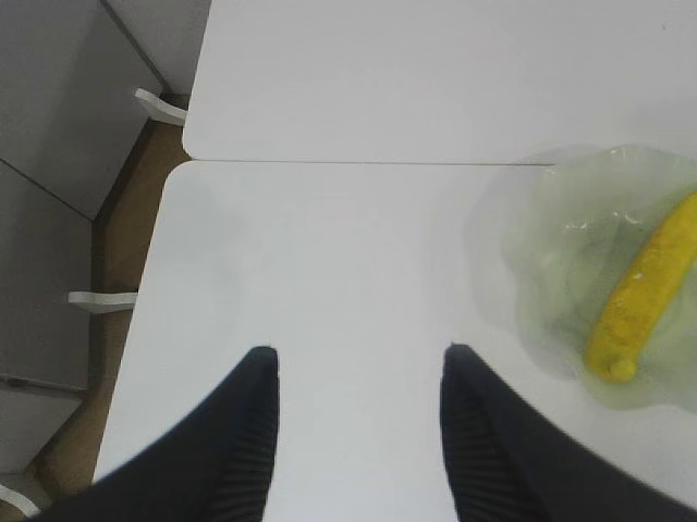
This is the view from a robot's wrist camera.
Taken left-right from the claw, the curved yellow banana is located 22.3 centimeters right.
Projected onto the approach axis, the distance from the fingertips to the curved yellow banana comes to 28.2 centimeters.
